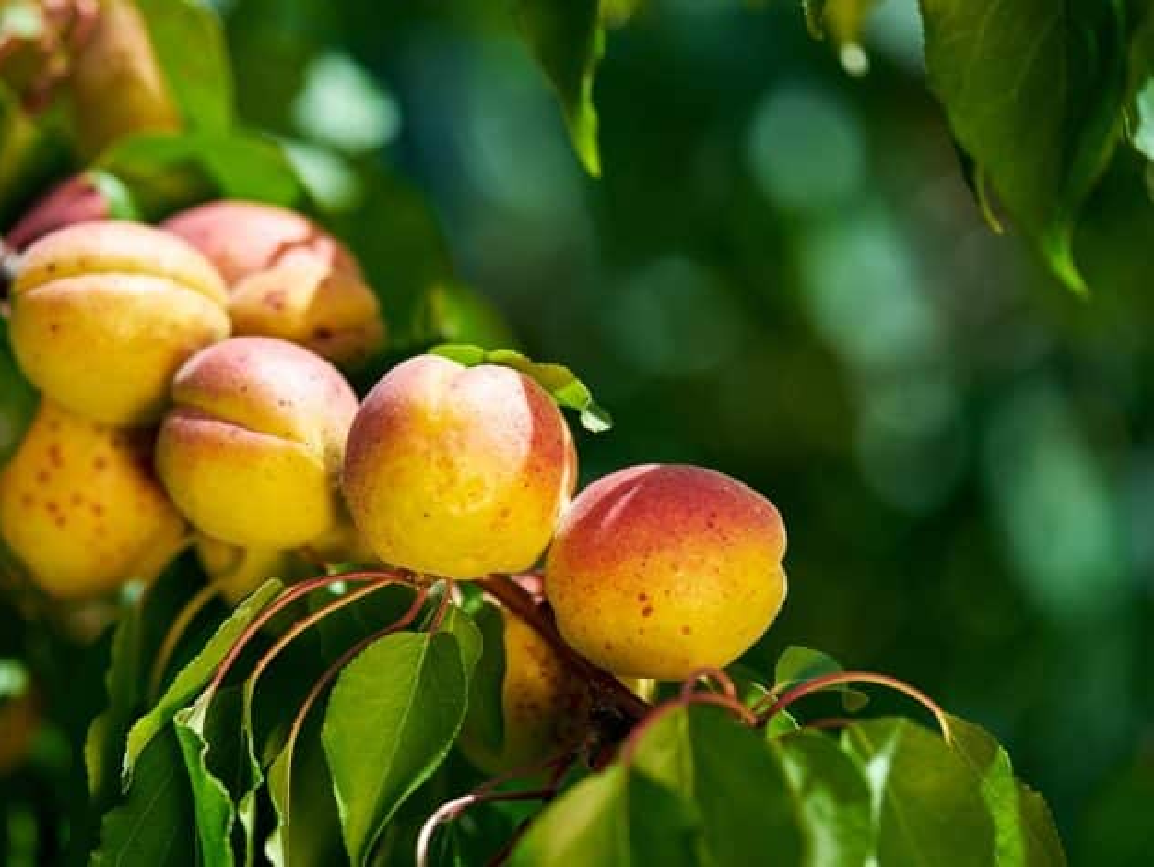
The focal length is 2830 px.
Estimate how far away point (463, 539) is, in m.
0.52
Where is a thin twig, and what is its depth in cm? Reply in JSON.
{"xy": [563, 648], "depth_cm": 54.9}
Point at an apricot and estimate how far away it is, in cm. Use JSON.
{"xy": [666, 570], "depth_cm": 51.7}
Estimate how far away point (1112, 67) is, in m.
0.52
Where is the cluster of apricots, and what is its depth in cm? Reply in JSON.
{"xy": [341, 467], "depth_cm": 55.5}
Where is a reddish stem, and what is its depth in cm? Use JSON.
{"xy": [286, 602], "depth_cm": 54.8}
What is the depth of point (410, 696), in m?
0.51
